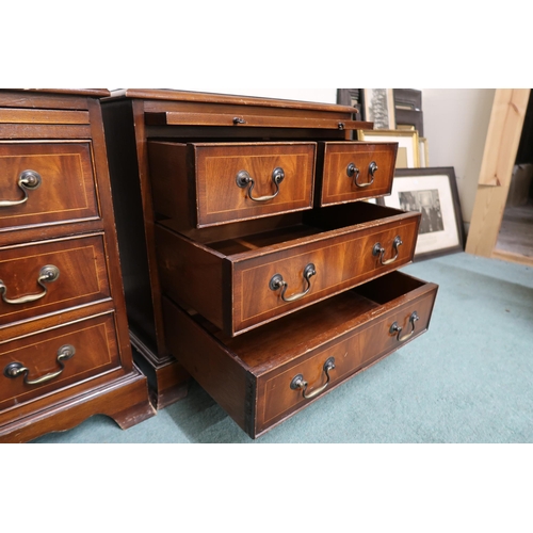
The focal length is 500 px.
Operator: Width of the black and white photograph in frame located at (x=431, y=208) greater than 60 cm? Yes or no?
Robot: No
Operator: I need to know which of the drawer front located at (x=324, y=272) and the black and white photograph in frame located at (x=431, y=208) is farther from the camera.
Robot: It would be the black and white photograph in frame.
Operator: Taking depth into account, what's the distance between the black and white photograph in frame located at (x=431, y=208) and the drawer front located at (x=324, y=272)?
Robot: approx 55.9 in
